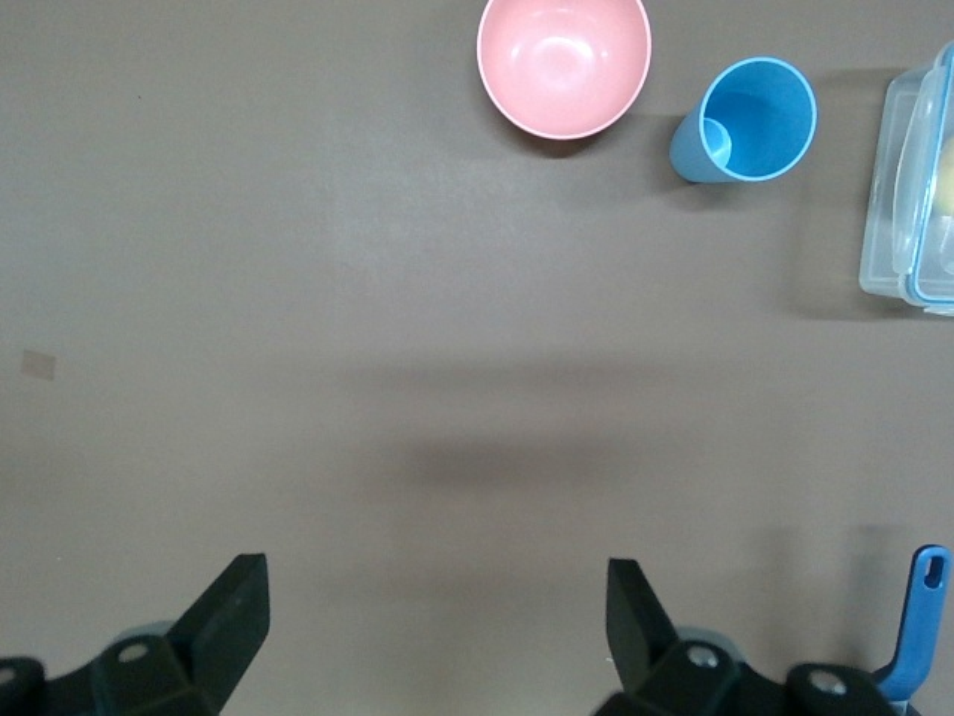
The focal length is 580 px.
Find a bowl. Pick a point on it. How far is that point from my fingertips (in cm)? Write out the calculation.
Where the fingertips would meet: at (442, 570), depth: about 16.4 cm
Bowl: at (564, 63), depth: about 48.4 cm
Ahead = object depth - fingertip depth = 48.4 - 16.4 = 32.0 cm
Right of the fingertips: about 8.1 cm
Down from the fingertips: about -31.1 cm
Total distance = sqrt(ahead^2 + right^2 + down^2) = sqrt(32.0^2 + 8.1^2 + (-31.1)^2) = 45.4 cm
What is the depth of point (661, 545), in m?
0.57
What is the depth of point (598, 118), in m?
0.47
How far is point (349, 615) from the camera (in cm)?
57.7
